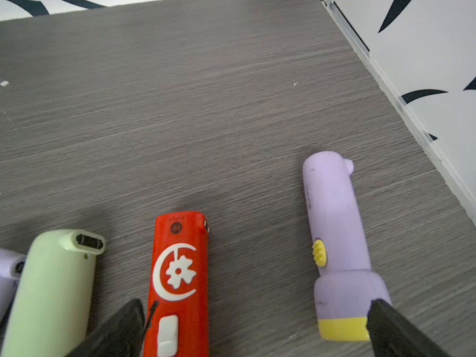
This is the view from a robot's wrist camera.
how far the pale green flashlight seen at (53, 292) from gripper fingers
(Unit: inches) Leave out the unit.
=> 5.2
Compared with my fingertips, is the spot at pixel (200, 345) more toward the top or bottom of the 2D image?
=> bottom
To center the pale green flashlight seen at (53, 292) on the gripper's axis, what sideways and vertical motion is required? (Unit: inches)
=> left by 4.9, down by 1.1
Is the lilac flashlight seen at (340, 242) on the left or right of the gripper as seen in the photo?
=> right
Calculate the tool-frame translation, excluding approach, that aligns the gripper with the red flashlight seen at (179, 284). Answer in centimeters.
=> left by 5.0, down by 2.5
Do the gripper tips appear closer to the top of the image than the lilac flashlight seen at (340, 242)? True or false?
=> false
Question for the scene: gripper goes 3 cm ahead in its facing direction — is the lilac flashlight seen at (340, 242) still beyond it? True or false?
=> true
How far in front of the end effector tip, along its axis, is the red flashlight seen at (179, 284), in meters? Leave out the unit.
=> 0.032
